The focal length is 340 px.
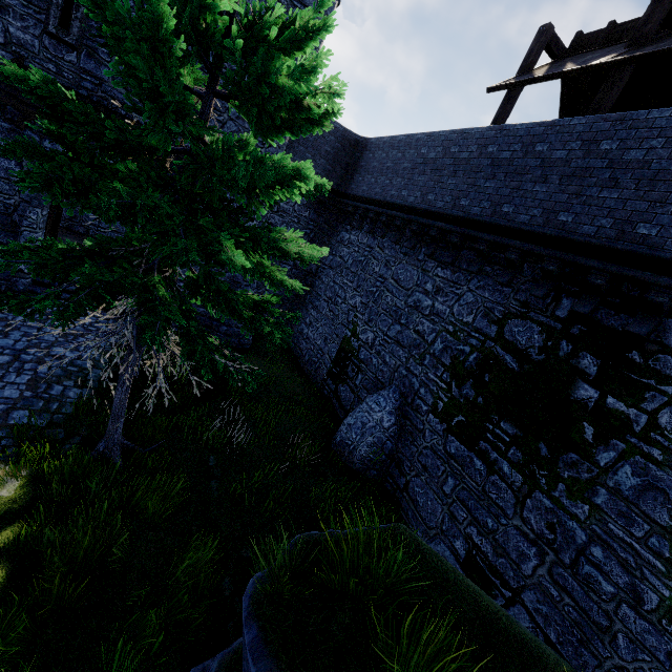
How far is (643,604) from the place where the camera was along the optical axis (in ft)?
17.3

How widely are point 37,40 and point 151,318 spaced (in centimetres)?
1076

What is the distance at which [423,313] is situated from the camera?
34.7ft

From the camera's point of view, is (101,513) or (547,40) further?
(547,40)

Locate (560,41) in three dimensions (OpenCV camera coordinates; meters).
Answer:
(6.67, -8.76, 9.99)

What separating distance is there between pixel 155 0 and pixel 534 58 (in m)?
11.4

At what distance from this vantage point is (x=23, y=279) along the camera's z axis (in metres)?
10.9

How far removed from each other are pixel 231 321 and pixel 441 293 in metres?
8.46

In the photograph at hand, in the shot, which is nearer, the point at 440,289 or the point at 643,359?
the point at 643,359

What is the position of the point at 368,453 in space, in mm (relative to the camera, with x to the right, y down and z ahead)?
(971, 3550, 10188)

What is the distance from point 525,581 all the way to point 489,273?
6.90 m

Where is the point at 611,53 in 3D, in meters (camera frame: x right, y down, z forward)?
(6.63, -6.81, 8.09)

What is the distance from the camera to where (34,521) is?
5.08 m

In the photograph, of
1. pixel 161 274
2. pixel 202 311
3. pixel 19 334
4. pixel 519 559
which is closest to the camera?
pixel 161 274

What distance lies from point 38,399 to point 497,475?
33.3 ft

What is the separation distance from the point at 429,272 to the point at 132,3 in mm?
11360

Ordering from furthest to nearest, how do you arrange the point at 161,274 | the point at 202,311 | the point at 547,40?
1. the point at 202,311
2. the point at 547,40
3. the point at 161,274

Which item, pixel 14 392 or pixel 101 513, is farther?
pixel 14 392

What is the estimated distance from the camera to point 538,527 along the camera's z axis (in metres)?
6.68

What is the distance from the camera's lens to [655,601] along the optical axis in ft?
16.9

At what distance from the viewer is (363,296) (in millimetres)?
13500

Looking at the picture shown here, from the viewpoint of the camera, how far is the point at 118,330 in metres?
5.18

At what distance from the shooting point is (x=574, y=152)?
7266 mm
